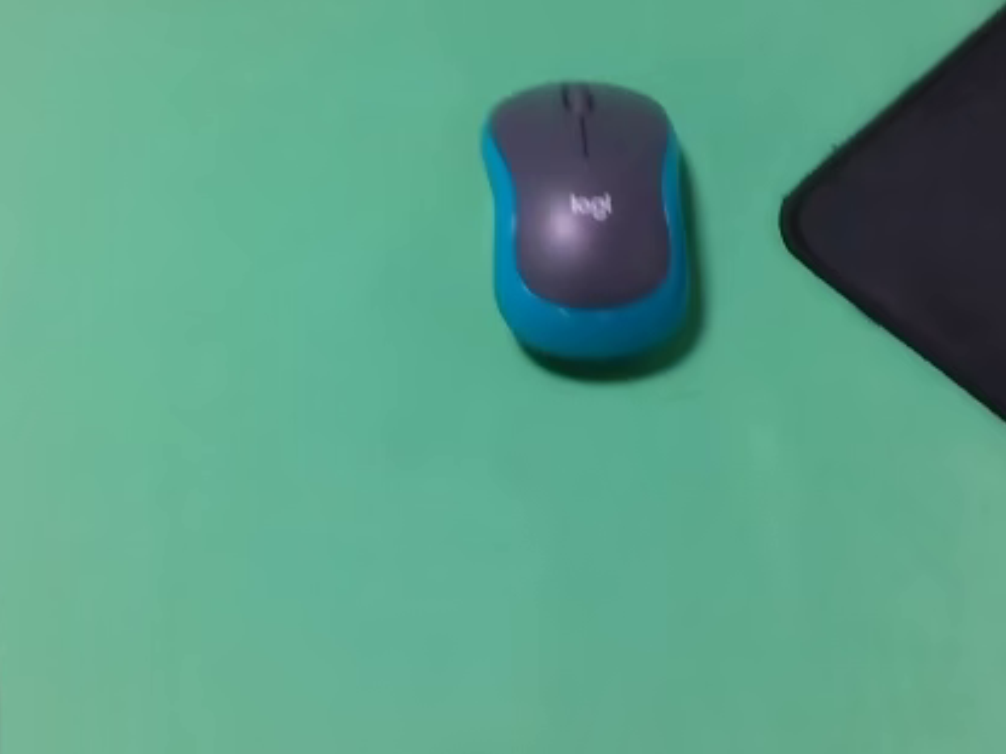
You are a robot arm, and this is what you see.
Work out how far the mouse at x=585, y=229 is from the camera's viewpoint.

From where the picture was taken, the mouse at x=585, y=229 is about 15.9 inches away.

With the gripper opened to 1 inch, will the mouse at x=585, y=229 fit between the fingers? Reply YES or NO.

NO

